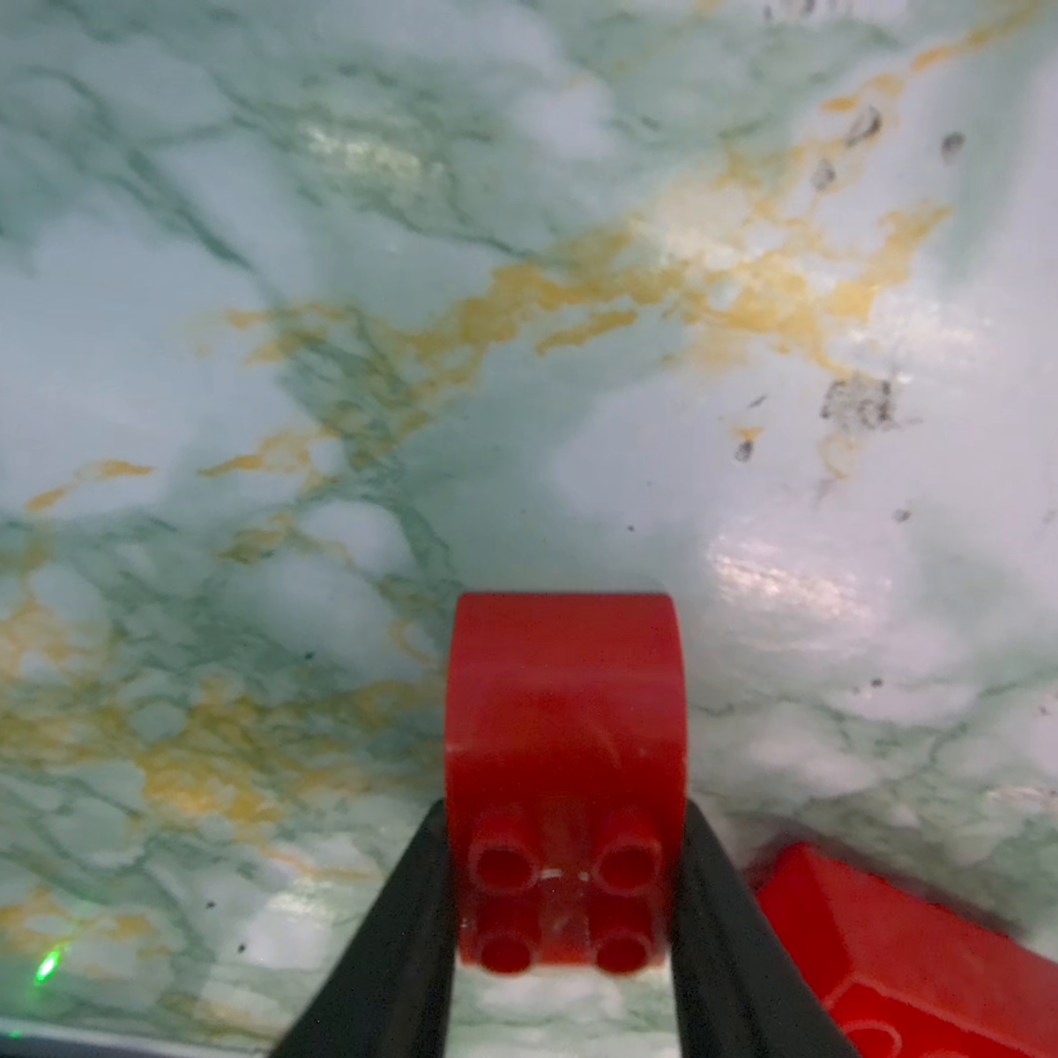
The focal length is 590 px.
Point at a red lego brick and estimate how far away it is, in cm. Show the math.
Pixel: (567, 699)
Endpoints: (446, 783), (685, 783)
Size in the image = 685 − 446 = 239 px
Physical size ≈ 3.2 cm
Distance = focal length × physical size / size in the image = 590 × 3.2 / 239 = 7.9 cm
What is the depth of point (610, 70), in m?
0.066
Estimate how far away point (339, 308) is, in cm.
7.5
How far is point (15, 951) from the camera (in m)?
0.118
